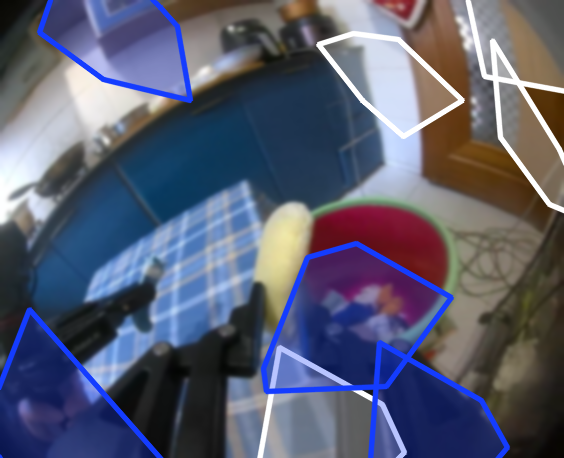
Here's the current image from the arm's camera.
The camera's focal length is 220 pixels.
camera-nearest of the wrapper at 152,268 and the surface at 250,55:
wrapper at 152,268
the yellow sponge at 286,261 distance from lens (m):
0.13
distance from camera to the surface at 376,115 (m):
1.04
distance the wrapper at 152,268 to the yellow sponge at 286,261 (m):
0.13
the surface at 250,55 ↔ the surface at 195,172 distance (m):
0.48
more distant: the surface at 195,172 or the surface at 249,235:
surface at 195,172
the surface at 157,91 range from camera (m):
0.81
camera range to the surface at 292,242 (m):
0.13
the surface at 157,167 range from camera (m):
0.59
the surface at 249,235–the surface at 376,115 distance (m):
1.18
